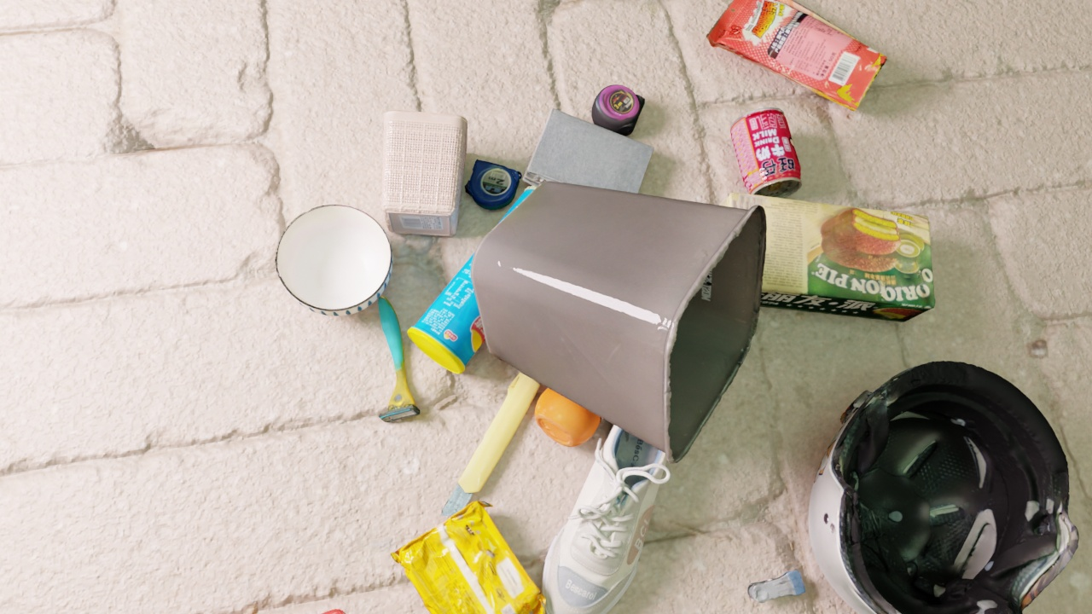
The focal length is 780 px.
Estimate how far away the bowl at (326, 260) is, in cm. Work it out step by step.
Edge pixels: (275, 260), (392, 260)
Real size parallel to the image plane ≈ 12.3 cm
Size in pixels = 392 - 275 = 117 px
Distance from the camera = focal length × real size / size in pixels = 780 × 12.3 / 117 = 82.0 cm
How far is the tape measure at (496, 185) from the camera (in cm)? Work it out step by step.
Edge pixels: (468, 180), (515, 195)
Real size parallel to the image plane ≈ 5.7 cm
Size in pixels = √((515 - 468)² + (195 - 180)²) = 49 px
Distance from the camera = focal length × real size / size in pixels = 780 × 5.7 / 49 = 90.7 cm
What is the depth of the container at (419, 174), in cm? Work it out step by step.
Edge pixels: (424, 112), (424, 235)
Real size parallel to the image plane ≈ 13.4 cm
Size in pixels = 235 - 112 = 123 px
Distance from the camera = focal length × real size / size in pixels = 780 × 13.4 / 123 = 85.0 cm
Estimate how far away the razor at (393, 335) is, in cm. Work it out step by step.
Edge pixels: (378, 298), (407, 417)
Real size parallel to the image plane ≈ 13.0 cm
Size in pixels = √((407 - 378)² + (417 - 298)²) = 122 px
Distance from the camera = focal length × real size / size in pixels = 780 × 13.0 / 122 = 83.1 cm
